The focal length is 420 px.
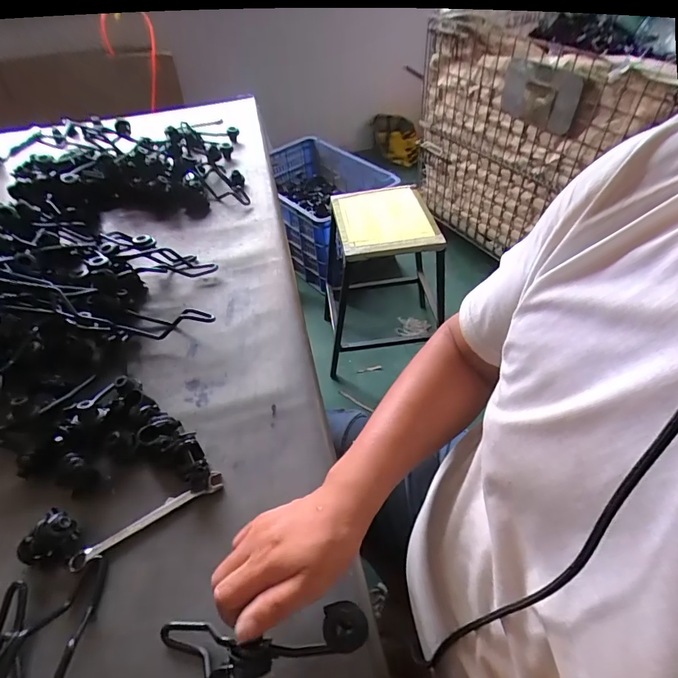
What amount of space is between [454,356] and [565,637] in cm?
24.1

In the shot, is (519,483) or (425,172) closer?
(519,483)

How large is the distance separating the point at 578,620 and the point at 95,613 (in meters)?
0.42

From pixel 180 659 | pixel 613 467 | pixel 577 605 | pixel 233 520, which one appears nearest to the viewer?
pixel 613 467

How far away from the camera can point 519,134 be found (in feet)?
4.34

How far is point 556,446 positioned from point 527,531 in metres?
0.07

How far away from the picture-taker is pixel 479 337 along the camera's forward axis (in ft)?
1.29

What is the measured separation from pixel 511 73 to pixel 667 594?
4.564ft

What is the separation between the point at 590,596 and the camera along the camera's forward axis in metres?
0.25

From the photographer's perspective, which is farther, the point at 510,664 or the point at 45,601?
the point at 45,601

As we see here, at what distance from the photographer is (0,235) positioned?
583mm

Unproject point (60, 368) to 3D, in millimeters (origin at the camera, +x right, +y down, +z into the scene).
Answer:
(-390, 41, 592)

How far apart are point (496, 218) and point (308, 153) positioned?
3.195 feet

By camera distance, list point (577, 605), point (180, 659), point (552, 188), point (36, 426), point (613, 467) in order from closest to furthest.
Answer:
point (613, 467) → point (577, 605) → point (180, 659) → point (36, 426) → point (552, 188)

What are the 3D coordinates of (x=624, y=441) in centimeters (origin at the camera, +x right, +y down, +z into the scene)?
(15.4, 5.5, 22.8)

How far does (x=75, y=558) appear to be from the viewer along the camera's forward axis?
0.44 meters

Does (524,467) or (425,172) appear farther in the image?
(425,172)

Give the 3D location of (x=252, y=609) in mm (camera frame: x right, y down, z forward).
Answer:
(-64, 198, 309)

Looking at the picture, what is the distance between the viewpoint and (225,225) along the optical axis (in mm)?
839

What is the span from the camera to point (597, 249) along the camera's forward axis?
10.13 inches

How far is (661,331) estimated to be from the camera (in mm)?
216

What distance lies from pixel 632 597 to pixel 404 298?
1.46 m

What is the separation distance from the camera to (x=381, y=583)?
0.83 m
